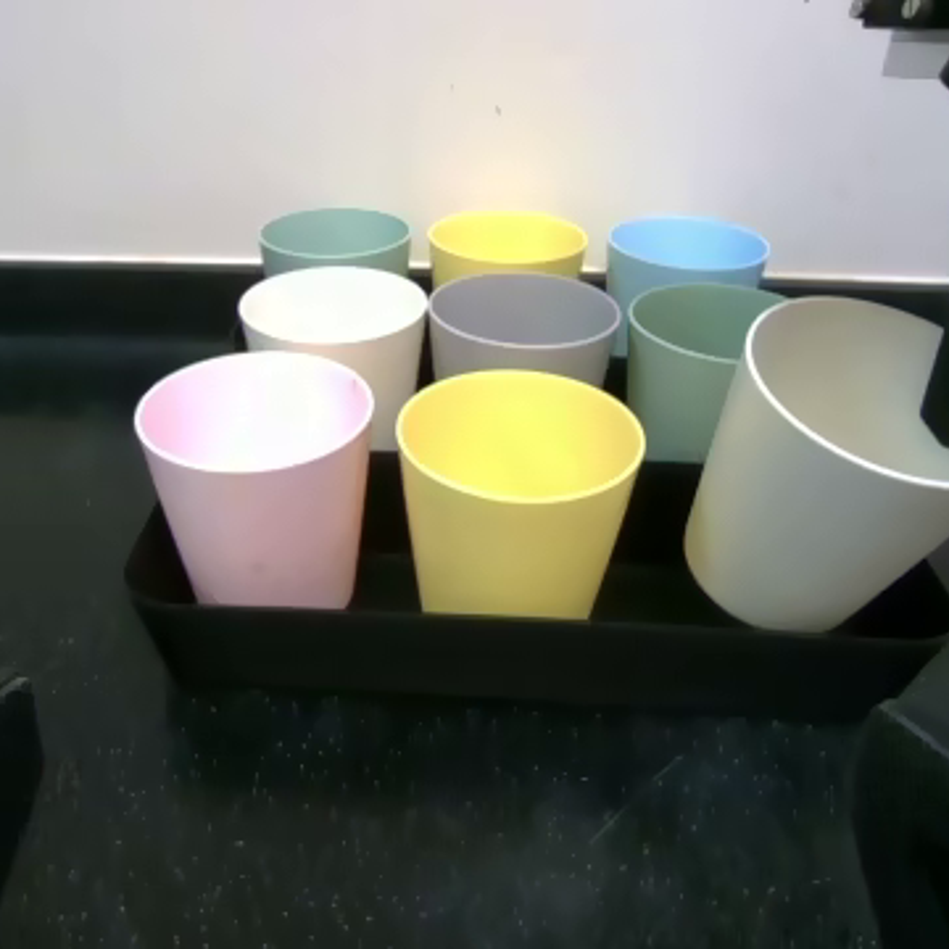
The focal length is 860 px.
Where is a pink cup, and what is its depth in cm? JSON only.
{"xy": [257, 475], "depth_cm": 26.3}
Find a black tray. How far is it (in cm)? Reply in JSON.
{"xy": [499, 662], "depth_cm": 28.1}
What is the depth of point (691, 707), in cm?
28.9
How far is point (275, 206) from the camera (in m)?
0.556
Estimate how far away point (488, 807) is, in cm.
26.0
